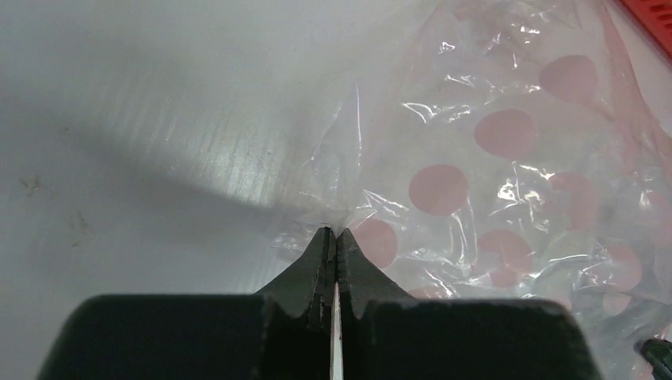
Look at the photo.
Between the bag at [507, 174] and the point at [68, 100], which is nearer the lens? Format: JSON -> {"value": "point at [68, 100]"}
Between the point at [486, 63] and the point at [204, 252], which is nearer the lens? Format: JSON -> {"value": "point at [204, 252]"}
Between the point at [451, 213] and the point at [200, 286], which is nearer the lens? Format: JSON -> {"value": "point at [200, 286]"}
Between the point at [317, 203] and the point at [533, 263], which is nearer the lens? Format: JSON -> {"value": "point at [317, 203]"}
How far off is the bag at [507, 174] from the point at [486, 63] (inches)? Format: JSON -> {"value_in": 2.6}
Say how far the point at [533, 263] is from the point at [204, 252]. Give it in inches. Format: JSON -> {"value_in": 7.5}
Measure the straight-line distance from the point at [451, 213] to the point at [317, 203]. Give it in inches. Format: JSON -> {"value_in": 3.0}
